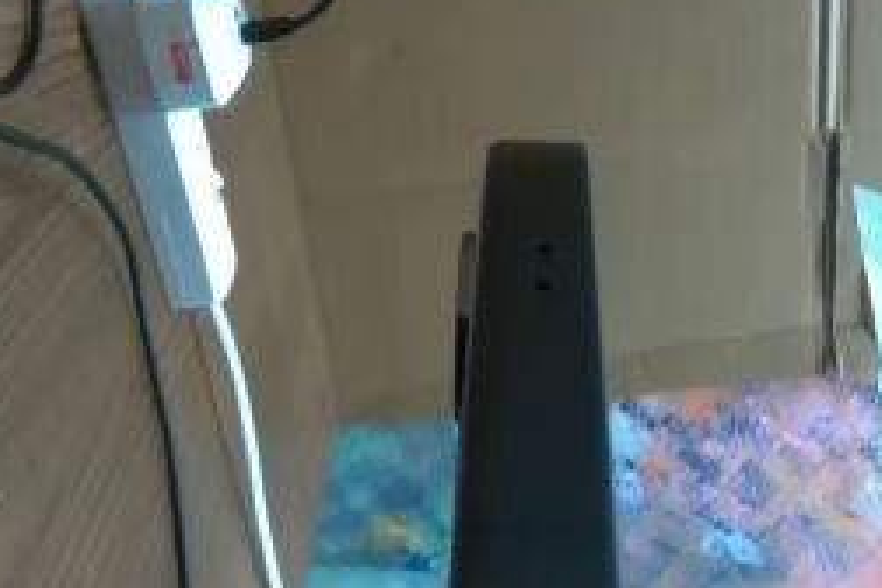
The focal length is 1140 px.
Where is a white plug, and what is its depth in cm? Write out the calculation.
Location: (162, 19)
Opposite edges: (107, 87), (245, 45)
Size in pixels = √((245 - 107)² + (87 - 45)²) = 144 px
Real size ≈ 6.2 cm
Depth = focal length · real size / size in pixels = 1140 · 6.2 / 144 = 49.1 cm
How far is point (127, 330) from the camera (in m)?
0.492
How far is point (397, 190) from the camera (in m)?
0.943
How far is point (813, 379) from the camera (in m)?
1.043
